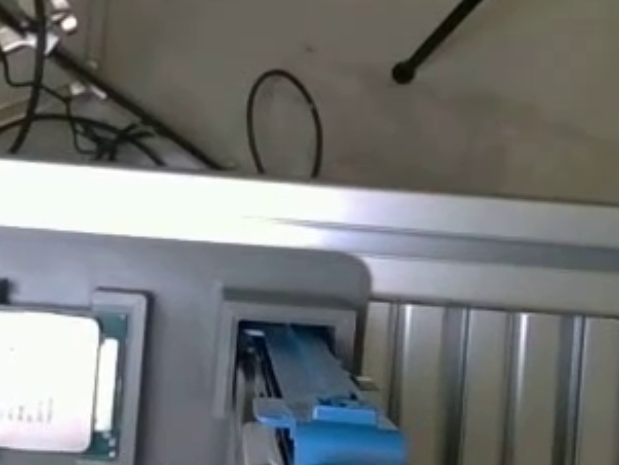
Q1. Is the surface at (260, 270) nearer the camera than the surface at (529, 103), or is it the reverse? Answer in a sentence.
A1. The surface at (260, 270) is closer.

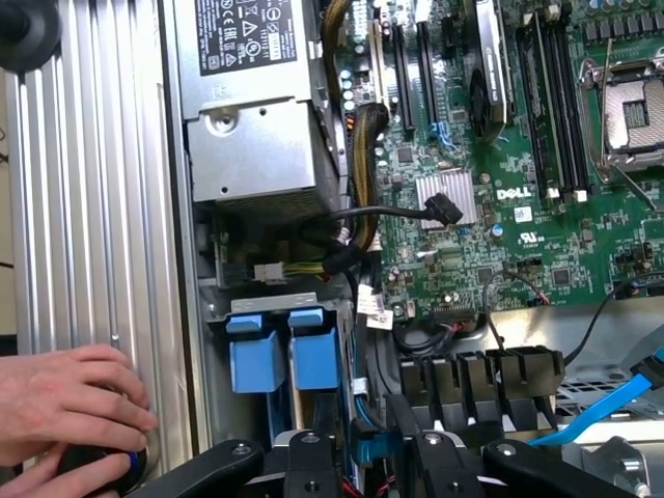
Q2. Is the surface at (136, 229) nearer the camera than the surface at (182, 26), or is it the reverse? Answer in a sentence.
A2. The surface at (182, 26) is closer.

